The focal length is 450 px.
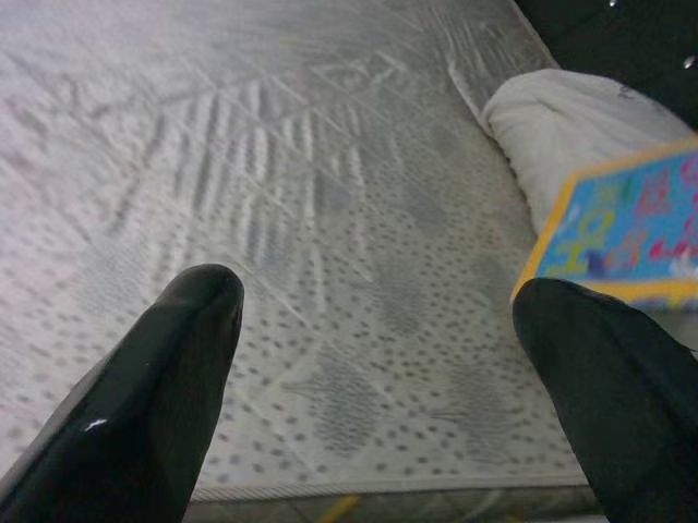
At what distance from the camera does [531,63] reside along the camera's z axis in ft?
3.511

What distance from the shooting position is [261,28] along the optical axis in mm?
821

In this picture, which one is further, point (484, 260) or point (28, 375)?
point (484, 260)

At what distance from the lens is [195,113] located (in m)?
0.621

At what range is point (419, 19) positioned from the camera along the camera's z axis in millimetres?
1048

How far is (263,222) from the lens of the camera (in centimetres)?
53.2

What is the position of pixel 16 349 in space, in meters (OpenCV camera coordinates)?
(-0.287, 0.077, 0.377)

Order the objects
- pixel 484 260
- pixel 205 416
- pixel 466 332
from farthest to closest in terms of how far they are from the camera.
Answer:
pixel 484 260
pixel 466 332
pixel 205 416

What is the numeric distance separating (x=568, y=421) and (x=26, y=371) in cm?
42.9

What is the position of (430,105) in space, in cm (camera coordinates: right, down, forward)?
(14.5, -28.9, 82.4)

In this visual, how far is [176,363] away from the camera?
67 mm

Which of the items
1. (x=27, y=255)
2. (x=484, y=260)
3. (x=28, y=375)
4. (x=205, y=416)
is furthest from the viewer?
(x=484, y=260)

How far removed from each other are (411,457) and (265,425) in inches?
5.48

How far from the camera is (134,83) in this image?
0.627 metres

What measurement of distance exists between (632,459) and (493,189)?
0.700 metres

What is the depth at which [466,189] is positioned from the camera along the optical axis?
2.290 ft

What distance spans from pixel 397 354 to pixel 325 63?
0.577m

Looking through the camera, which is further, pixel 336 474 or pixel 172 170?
pixel 172 170

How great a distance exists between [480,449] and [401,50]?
31.29 inches

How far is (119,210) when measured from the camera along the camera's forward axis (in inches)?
19.23

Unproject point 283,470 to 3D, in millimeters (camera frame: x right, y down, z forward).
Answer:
(-59, 180, 376)

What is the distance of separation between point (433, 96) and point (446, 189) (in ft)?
0.871

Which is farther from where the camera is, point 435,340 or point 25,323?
point 435,340
